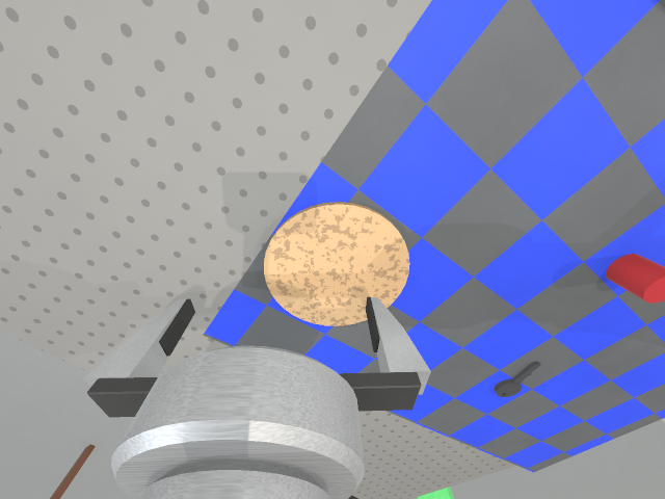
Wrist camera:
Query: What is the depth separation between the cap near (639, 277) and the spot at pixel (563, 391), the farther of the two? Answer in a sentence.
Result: The distance from the camera to the spot at pixel (563, 391) exceeds that to the cap near (639, 277) by 0.085 m.
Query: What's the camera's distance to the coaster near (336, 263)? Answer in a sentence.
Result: The camera is separated from the coaster near (336, 263) by 0.152 m.
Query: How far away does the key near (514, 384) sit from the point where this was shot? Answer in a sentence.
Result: In camera coordinates, the key near (514, 384) has a depth of 0.219 m.
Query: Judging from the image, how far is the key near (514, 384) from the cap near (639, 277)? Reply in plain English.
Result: Straight-line distance, the key near (514, 384) to the cap near (639, 277): 0.126 m.
